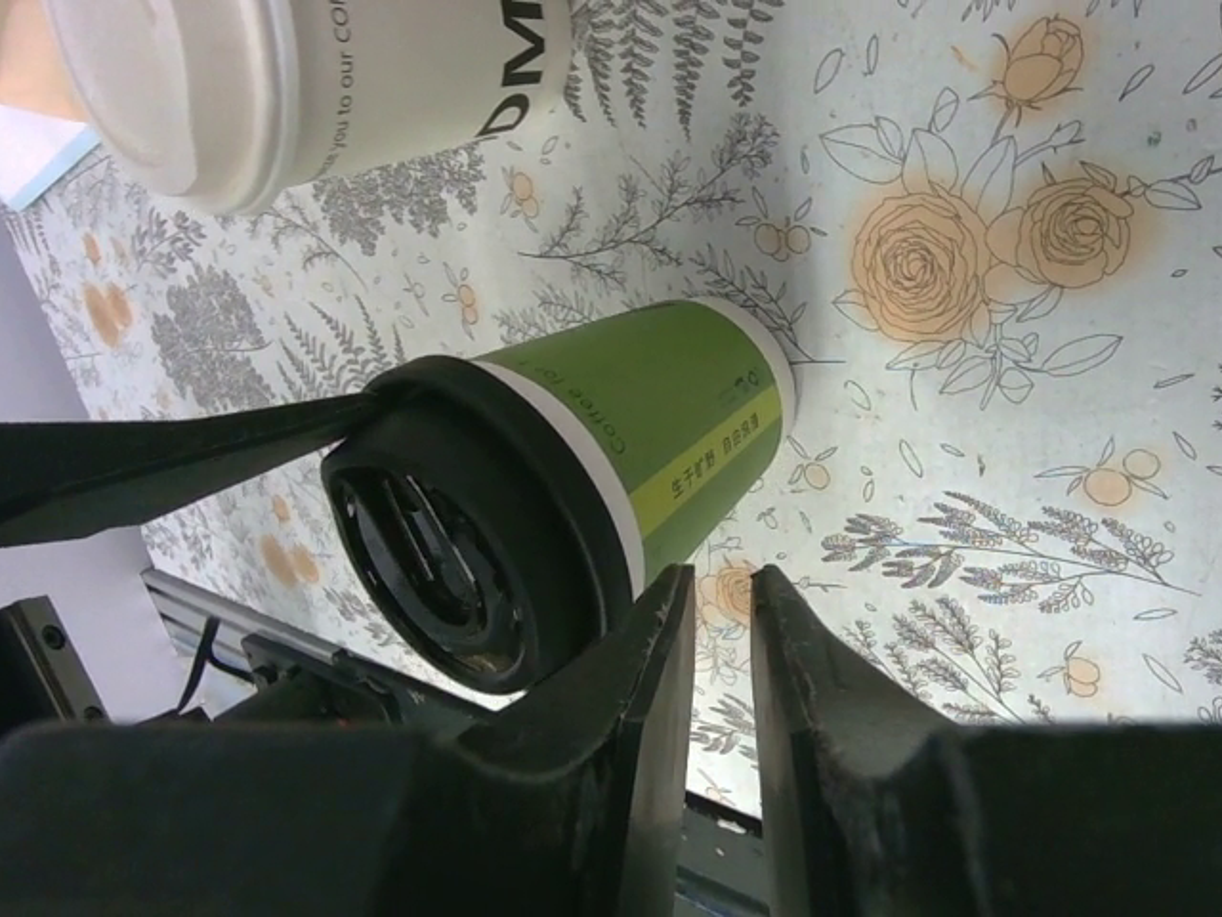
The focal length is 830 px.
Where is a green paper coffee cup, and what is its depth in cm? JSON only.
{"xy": [564, 453], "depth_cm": 17.4}
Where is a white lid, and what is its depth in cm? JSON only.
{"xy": [180, 67], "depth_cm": 17.3}
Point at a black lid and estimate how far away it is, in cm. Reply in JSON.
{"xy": [472, 516], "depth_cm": 16.9}
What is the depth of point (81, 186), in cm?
52.1
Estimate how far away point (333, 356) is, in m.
0.419
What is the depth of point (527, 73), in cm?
25.2
